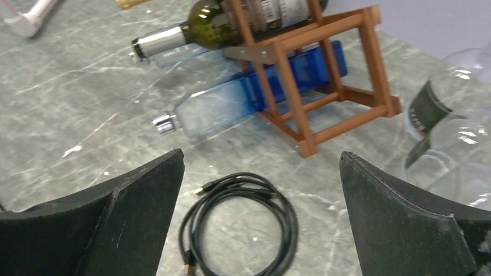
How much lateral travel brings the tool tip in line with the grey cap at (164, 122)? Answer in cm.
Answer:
15.0 cm left
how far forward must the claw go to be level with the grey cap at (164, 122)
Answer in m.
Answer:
0.178 m
